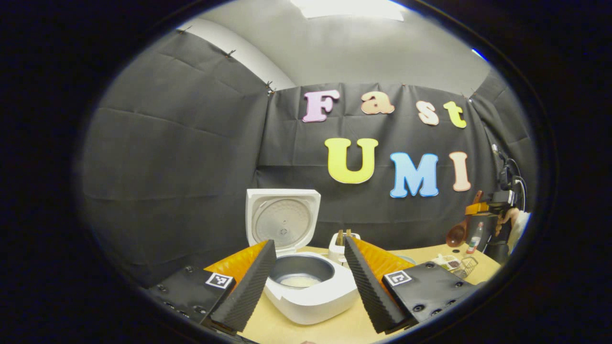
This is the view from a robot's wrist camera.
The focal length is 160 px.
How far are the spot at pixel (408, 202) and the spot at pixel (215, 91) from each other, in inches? 60.1
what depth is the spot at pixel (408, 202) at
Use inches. 32.3
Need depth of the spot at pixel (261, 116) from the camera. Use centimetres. 124.5
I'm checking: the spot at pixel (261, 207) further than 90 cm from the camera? no
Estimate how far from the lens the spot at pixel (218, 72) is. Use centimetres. 70.9
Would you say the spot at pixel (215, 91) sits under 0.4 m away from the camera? no
